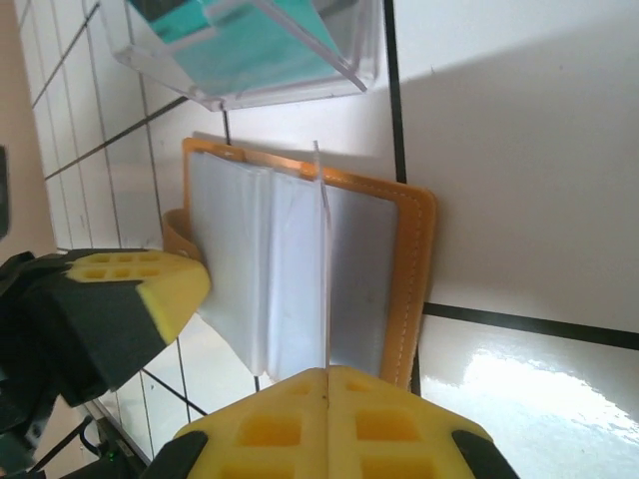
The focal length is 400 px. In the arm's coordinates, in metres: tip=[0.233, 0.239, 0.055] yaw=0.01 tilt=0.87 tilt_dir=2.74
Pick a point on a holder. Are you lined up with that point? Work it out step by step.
Holder: at (414, 270)
Going straight down, the gripper lands at: (435, 336)
Error right in the picture ~ -0.005 m
Error up in the picture ~ 0.021 m
Picture right, in the arm's axes = (cos(yaw), sin(yaw)) = (cos(0.01), sin(0.01)) = (1.000, 0.010)
Picture up, in the arm's axes = (-sin(yaw), cos(yaw)) = (-0.010, 1.000)
Move = error right * picture right + error up * picture up = -0.005 * (1.000, 0.010) + 0.021 * (-0.010, 1.000) = (-0.005, 0.021) m
New position = tip + move = (0.233, 0.239) + (-0.005, 0.021) = (0.228, 0.260) m
Distance to move = sqrt((-0.005)**2 + 0.021**2) = 0.022 m
Lined up (within 0.02 m)? 0.022 >= 0.02, so no
